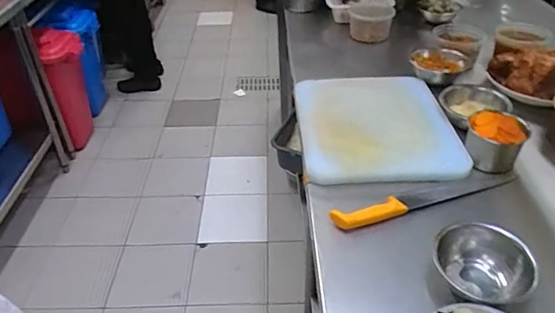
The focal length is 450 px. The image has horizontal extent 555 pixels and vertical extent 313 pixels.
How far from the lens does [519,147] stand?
920 millimetres

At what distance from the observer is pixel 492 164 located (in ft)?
3.11

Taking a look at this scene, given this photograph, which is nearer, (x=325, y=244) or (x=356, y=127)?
(x=325, y=244)

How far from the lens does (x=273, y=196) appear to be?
2.17 m

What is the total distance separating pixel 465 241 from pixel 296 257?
126.2cm

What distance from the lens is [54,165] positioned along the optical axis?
2.46 metres

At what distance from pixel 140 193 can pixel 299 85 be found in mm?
1351

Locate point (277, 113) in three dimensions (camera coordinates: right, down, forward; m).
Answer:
(0.003, -0.267, 2.825)

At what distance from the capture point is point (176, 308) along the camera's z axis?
1726 mm

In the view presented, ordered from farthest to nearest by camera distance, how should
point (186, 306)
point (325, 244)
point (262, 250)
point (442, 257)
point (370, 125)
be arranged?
point (262, 250), point (186, 306), point (370, 125), point (325, 244), point (442, 257)

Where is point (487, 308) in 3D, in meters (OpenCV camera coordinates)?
(0.285, 0.206, 0.615)

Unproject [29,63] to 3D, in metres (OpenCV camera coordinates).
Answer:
(-1.189, -0.447, 2.173)

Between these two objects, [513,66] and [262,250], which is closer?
[513,66]

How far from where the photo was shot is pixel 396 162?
97.6 cm

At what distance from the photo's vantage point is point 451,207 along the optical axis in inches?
34.70

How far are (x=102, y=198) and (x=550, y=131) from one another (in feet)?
6.32

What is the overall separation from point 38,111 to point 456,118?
209.0 centimetres

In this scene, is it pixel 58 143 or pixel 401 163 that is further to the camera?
pixel 58 143

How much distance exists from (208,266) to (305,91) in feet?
3.56

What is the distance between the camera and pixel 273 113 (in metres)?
2.84

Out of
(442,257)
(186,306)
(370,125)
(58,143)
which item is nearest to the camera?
(442,257)

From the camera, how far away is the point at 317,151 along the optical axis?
0.98 metres

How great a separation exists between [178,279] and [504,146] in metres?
1.49
